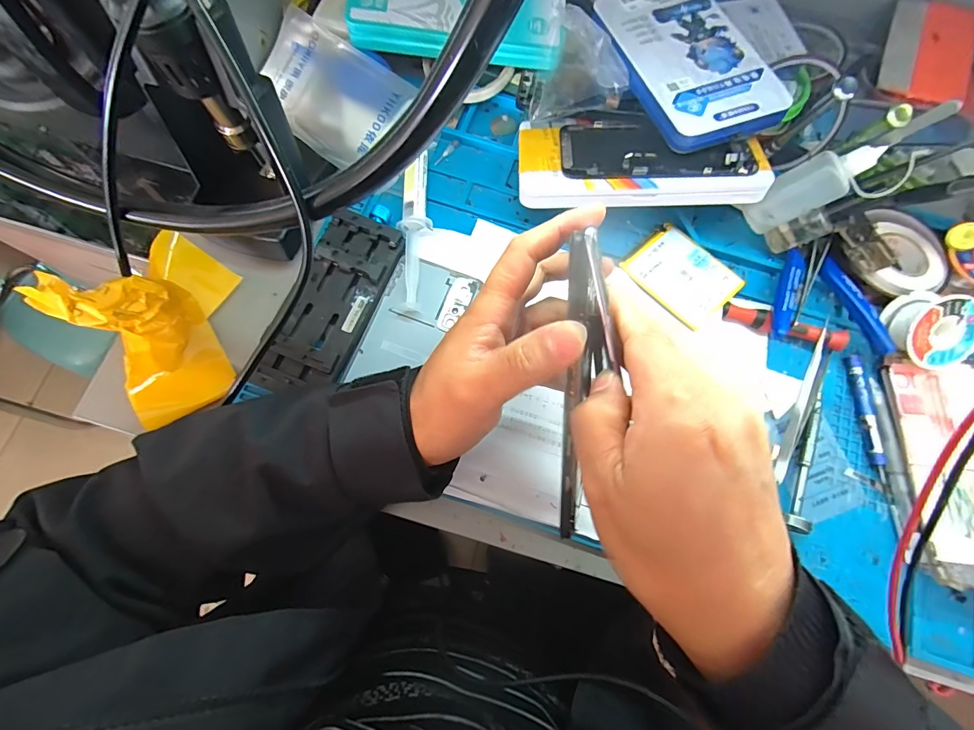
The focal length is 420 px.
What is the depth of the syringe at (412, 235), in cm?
33.9
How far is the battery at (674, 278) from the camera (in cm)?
33.8
